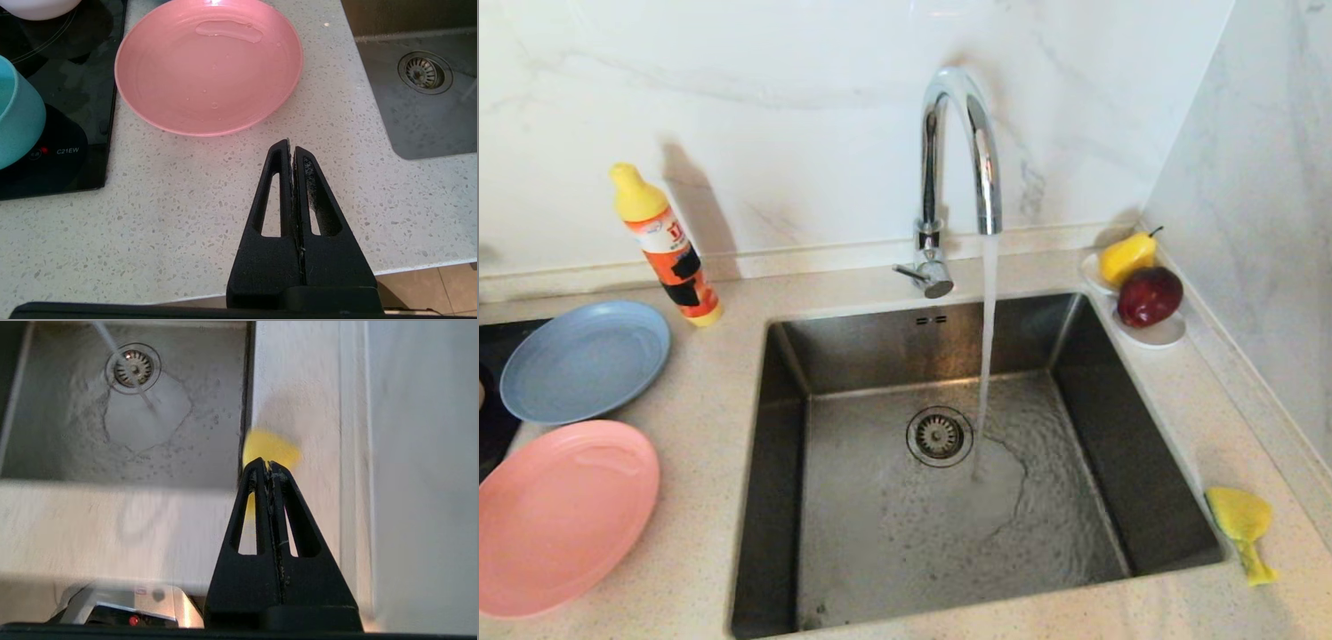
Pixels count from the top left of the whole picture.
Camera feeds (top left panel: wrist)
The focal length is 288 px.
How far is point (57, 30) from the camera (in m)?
0.373
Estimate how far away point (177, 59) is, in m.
0.349
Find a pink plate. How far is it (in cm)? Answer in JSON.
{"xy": [207, 66], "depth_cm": 34.7}
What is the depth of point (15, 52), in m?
0.355
